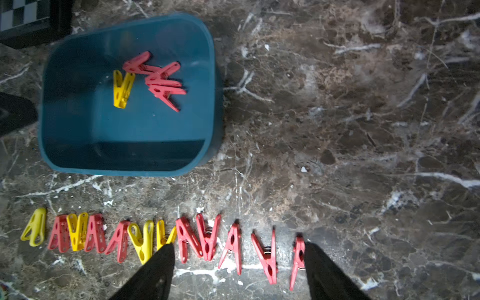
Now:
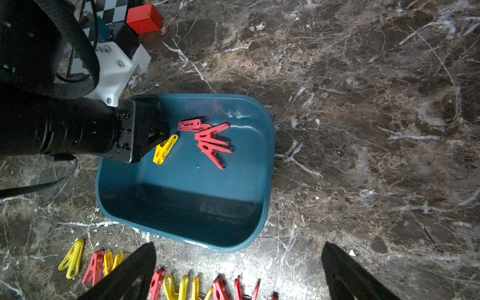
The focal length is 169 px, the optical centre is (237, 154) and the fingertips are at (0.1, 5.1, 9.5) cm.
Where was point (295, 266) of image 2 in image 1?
[253, 191]
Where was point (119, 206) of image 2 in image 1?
[68, 158]
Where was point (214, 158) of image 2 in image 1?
[168, 101]
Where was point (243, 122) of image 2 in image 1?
[193, 57]
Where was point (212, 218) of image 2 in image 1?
[170, 161]
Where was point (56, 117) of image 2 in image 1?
out of view
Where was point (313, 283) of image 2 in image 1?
[270, 204]
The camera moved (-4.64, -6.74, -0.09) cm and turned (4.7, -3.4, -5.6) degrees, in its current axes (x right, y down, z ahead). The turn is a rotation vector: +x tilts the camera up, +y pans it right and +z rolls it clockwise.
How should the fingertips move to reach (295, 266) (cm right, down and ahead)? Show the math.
In image 1: (253, 191)
Lens distortion: small, but non-square pixels can throw off triangulation
Depth ≈ 21.6 cm
Right of the camera ≈ 7.5 cm
Down from the camera ≈ 13.4 cm
Offset = (right, down, depth) − fingertips = (7.5, 13.4, 21.6) − (0.1, 5.1, 9.5) = (7.4, 8.3, 12.1) cm
Would closing now pinch that exact spot? no
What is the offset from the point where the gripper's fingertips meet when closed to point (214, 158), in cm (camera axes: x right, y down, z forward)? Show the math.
In image 1: (168, 101)
Lens distortion: small, but non-square pixels can throw off triangulation
Depth ≈ 25.4 cm
Right of the camera = (x − centre x) × depth / focal length = (214 − 237) × 25.4 / 169 = -3.5 cm
Down from the camera = (y − centre y) × depth / focal length = (158 − 154) × 25.4 / 169 = 0.6 cm
Offset = (right, down, depth) − fingertips = (-3.5, 0.6, 25.4) − (0.1, 5.1, 9.5) = (-3.6, -4.5, 15.9) cm
Would closing now pinch that exact spot? no
